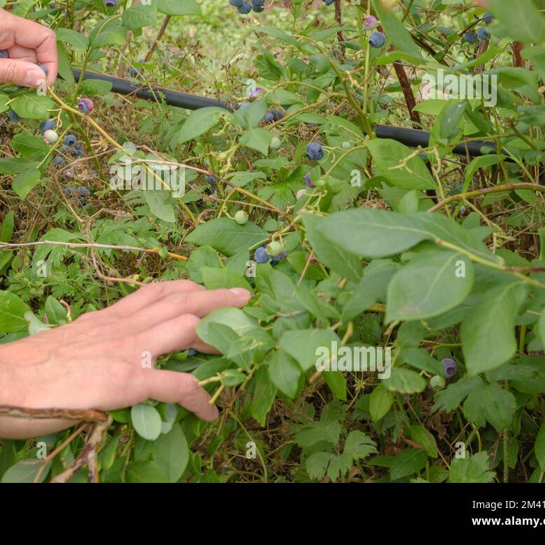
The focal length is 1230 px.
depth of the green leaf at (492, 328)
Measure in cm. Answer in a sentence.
It's 63 cm away.
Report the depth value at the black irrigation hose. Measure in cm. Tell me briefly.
111 cm from the camera.
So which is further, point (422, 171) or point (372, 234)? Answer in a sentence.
I'd go with point (422, 171).
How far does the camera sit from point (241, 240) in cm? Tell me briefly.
About 83 cm from the camera.
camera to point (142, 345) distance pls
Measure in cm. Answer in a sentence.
It's about 73 cm away.
